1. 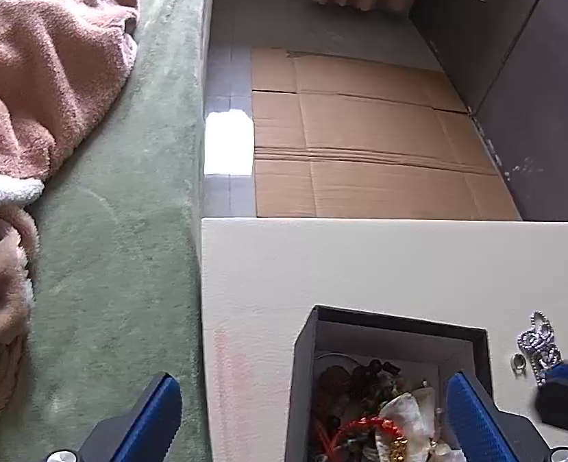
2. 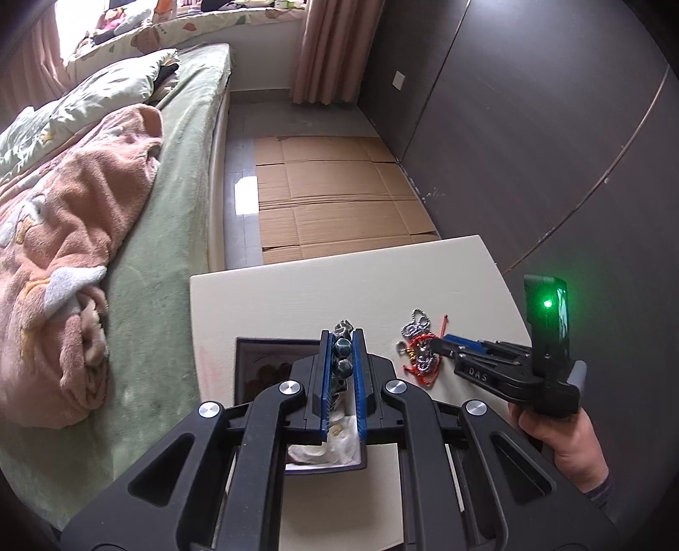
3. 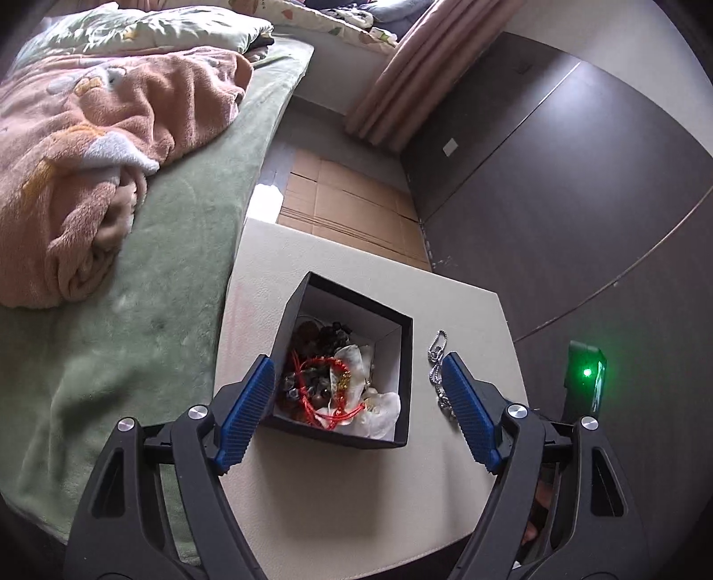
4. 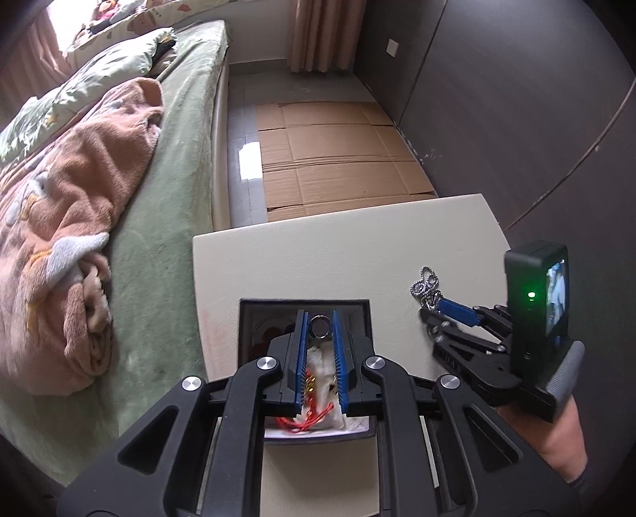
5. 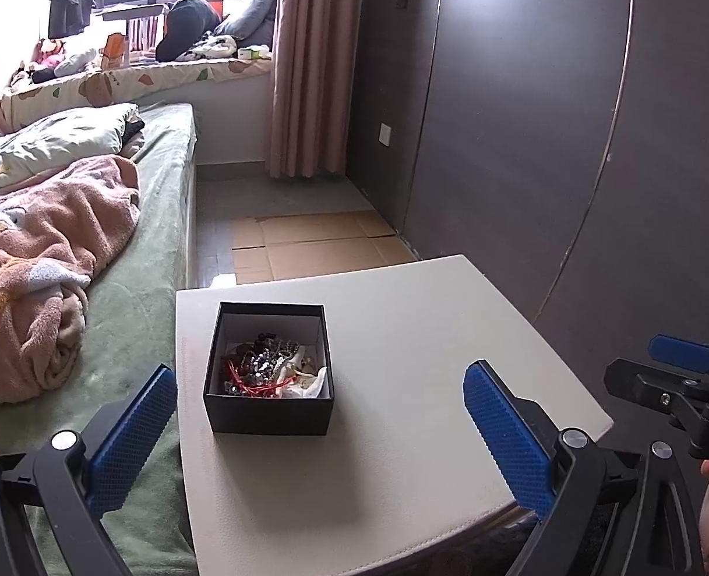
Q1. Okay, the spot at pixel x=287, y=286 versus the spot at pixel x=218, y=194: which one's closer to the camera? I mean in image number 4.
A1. spot at pixel x=287, y=286

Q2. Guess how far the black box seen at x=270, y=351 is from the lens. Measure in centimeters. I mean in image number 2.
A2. 22.1

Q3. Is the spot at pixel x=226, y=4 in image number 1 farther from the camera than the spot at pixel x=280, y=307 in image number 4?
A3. Yes

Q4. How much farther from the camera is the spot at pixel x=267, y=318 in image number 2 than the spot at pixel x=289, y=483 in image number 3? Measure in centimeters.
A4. 10.6

